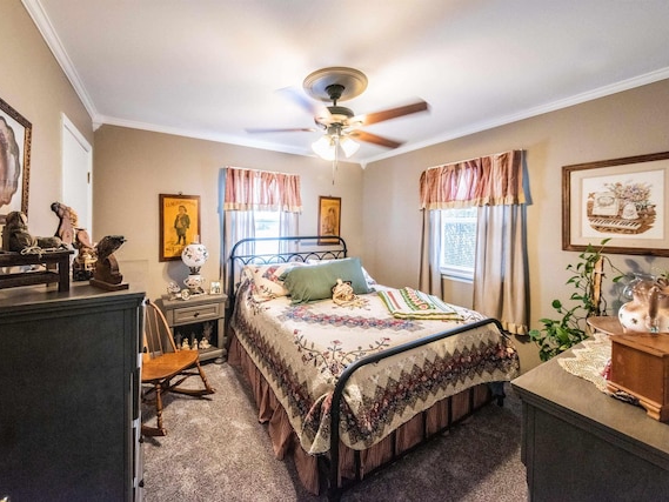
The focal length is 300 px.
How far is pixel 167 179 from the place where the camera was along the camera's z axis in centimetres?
314

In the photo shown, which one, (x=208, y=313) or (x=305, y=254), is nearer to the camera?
(x=208, y=313)

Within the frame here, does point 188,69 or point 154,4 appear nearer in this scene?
point 154,4

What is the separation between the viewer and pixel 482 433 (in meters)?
2.12

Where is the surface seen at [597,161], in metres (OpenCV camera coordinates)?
(2.06, -0.70, 2.35)

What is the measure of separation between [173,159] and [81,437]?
2883mm

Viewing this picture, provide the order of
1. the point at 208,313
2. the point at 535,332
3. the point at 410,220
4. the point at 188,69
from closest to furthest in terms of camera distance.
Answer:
the point at 188,69, the point at 535,332, the point at 208,313, the point at 410,220

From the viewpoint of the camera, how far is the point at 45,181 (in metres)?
1.61

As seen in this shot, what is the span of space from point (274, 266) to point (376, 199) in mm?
1954

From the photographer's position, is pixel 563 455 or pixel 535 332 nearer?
pixel 563 455

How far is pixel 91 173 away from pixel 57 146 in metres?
1.07

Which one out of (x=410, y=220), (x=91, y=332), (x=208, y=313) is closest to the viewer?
(x=91, y=332)

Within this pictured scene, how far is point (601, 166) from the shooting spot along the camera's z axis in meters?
2.33

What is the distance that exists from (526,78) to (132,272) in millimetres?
2896

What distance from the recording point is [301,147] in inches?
152

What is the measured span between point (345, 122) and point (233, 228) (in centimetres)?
198

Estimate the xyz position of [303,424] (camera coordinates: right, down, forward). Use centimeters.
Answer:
(-16, 91, 156)

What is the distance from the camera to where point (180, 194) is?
3.20 meters

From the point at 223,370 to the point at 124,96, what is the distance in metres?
2.61

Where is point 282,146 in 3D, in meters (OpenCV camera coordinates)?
(-0.66, -1.33, 3.77)

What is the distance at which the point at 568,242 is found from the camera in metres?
2.53

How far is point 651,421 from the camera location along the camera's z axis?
65 centimetres

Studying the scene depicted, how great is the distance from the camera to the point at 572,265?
99.4 inches
